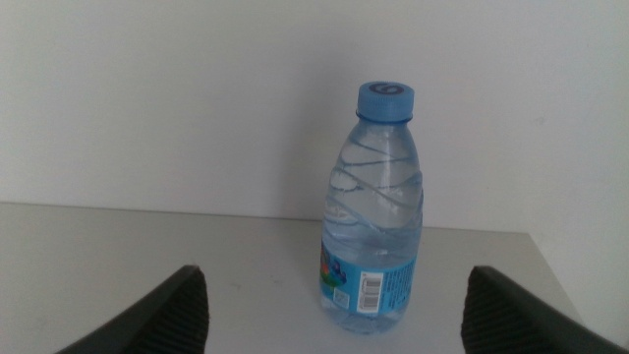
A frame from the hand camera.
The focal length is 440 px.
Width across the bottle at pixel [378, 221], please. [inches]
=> Around 2.5 in
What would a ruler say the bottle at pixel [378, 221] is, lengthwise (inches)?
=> Around 6.7 in
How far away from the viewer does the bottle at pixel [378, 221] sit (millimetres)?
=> Around 274 mm
